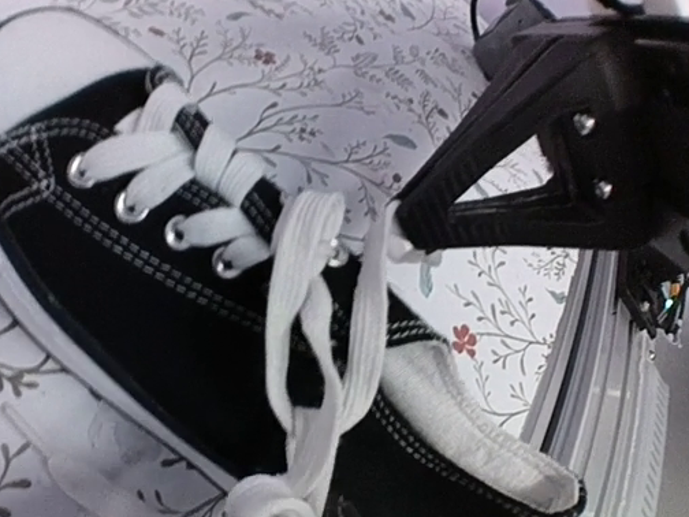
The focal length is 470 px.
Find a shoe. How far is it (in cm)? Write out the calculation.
Location: (200, 293)
Endpoints: (143, 423), (343, 210)
Size in the image = √((343 - 143)² + (423 - 210)²) = 292 px
Actual size ≈ 7.8 cm
Distance from the camera = focal length × actual size / size in the image = 470 × 7.8 / 292 = 12.6 cm
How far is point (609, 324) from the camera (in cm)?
31.6
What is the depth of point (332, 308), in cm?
11.6
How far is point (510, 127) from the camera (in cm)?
11.4
